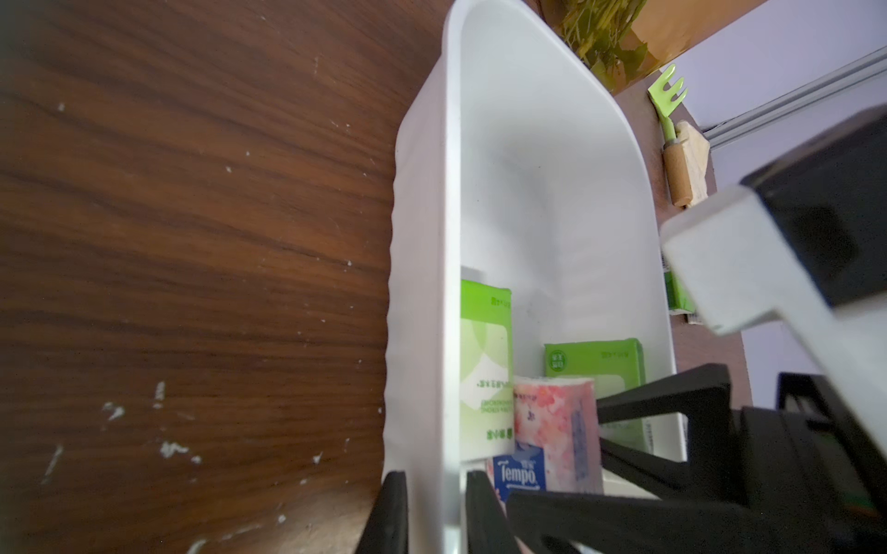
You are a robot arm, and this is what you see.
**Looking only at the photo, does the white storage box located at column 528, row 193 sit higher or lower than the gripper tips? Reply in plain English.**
In the photo, the white storage box located at column 528, row 193 appears higher than the gripper tips.

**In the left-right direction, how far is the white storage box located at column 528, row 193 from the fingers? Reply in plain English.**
To line the gripper up with the white storage box located at column 528, row 193, it needs to move 6.1 centimetres to the right.

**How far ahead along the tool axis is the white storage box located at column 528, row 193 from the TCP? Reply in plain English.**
The remaining forward travel before the fingers are even with the white storage box located at column 528, row 193 is 17.0 centimetres.

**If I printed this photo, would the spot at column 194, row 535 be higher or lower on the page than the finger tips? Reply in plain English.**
In the photo, the spot at column 194, row 535 appears lower than the finger tips.

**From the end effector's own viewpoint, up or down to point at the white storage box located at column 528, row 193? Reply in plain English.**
Seen from the hand camera, aiming at the white storage box located at column 528, row 193 calls for a shift up.

